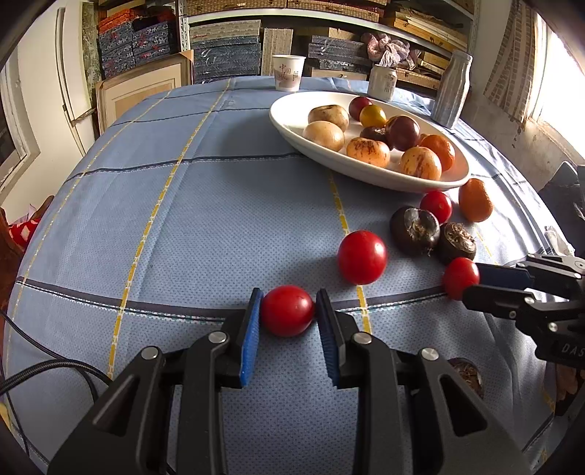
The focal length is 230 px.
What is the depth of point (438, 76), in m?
0.91
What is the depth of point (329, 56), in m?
0.96
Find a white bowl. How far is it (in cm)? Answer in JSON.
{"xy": [289, 120], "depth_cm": 24.8}
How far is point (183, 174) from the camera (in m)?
0.20
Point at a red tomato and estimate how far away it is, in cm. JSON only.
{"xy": [286, 310], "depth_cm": 10.4}
